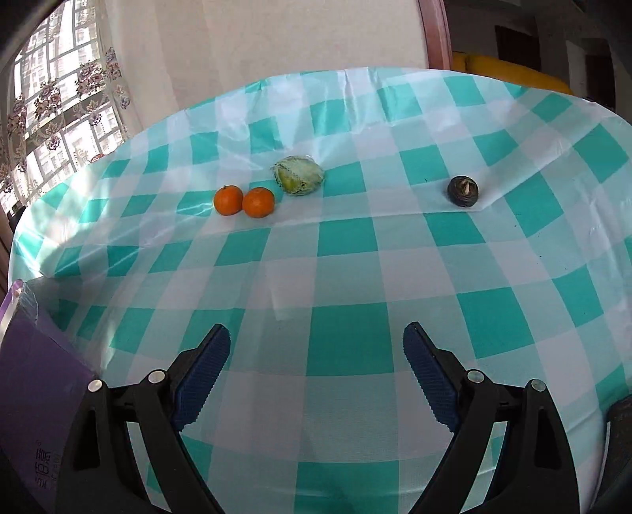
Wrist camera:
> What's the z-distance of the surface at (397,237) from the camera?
approximately 22.8 centimetres
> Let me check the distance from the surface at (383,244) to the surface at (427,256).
approximately 4.4 centimetres
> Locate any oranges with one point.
(228,201)
